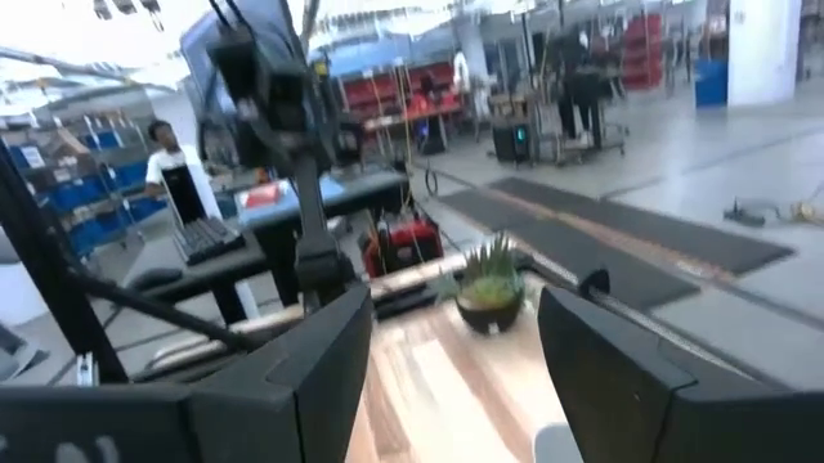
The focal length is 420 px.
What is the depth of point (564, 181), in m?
4.220
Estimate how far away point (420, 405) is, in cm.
52.7
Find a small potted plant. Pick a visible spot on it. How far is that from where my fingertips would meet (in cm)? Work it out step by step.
Where the fingertips would meet: at (458, 304), depth ≈ 10.9 cm
Small potted plant: at (487, 291), depth ≈ 61.3 cm
Forward = object depth - fingertip depth = 61.3 - 10.9 = 50.4 cm
Right of the fingertips ≈ 9.2 cm
Down from the fingertips ≈ 6.7 cm
Straight-line distance = √(forward² + right² + down²) = √(50.4² + 9.2² + 6.7²) = 51.7 cm
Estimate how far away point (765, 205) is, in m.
2.801
